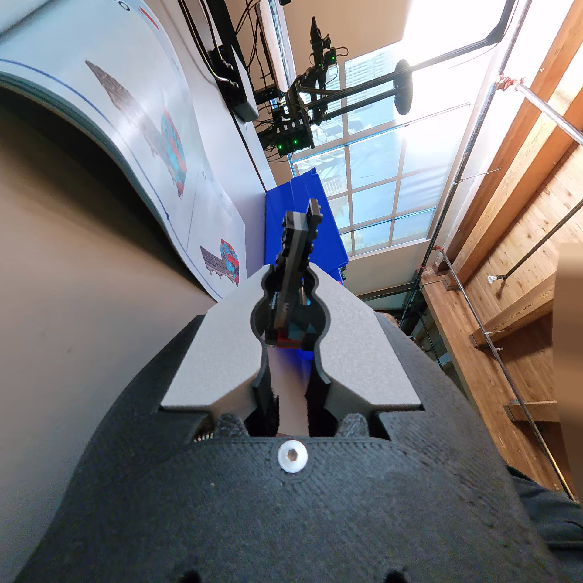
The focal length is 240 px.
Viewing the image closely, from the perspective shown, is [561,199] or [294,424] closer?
[294,424]

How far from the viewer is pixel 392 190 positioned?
3.58m

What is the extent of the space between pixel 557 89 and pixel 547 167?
76.8cm

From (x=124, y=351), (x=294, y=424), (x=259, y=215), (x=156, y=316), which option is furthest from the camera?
(x=259, y=215)

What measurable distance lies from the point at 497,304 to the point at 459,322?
0.84 m

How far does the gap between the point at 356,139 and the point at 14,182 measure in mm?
3348

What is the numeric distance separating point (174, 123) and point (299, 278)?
11.4 centimetres

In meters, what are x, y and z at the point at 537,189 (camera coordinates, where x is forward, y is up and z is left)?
(2.890, 1.204, -2.911)

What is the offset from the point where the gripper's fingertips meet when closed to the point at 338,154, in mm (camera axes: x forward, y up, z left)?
(2834, 1658, -576)

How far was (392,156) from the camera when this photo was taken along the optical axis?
121.75 inches

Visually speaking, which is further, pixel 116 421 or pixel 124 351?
pixel 124 351

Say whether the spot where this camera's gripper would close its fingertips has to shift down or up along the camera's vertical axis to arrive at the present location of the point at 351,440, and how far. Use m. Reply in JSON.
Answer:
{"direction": "down", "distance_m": 0.048}

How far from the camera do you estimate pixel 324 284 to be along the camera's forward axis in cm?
11.2

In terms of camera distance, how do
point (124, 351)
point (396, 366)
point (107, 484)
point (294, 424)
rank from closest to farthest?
point (107, 484), point (396, 366), point (124, 351), point (294, 424)

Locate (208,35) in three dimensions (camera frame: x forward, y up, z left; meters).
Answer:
(0.336, 0.351, 0.114)

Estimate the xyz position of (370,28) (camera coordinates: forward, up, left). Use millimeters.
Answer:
(1939, 2086, -630)

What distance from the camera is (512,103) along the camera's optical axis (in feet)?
8.27

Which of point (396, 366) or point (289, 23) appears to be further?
point (289, 23)

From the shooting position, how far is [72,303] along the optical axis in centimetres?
8.0

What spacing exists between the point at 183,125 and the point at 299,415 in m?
0.33

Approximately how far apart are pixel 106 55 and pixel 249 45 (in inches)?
98.04

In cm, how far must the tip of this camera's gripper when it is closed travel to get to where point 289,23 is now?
262.1

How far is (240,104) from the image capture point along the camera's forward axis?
1.184ft

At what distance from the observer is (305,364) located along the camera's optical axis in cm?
44.8

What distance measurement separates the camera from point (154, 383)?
0.07 m

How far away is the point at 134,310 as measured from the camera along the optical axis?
10.3 cm

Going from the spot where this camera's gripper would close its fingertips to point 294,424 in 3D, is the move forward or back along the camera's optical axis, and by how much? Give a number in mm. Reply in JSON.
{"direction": "forward", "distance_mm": 140}
